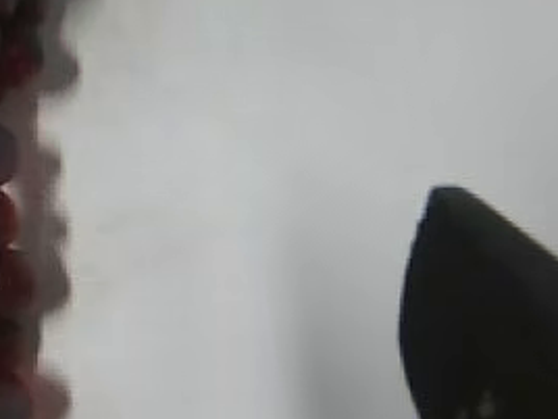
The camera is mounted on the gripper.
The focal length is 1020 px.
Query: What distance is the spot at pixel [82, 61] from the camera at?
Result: It's roughly 27.8 cm from the lens.
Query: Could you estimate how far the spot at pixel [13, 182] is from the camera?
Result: I'd say 27.7 cm.
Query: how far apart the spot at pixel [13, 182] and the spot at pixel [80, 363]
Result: Somewhere around 5.2 cm.
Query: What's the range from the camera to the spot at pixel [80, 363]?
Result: 27.4 cm or so.
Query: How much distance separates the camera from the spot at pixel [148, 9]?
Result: Estimated at 27.8 cm.
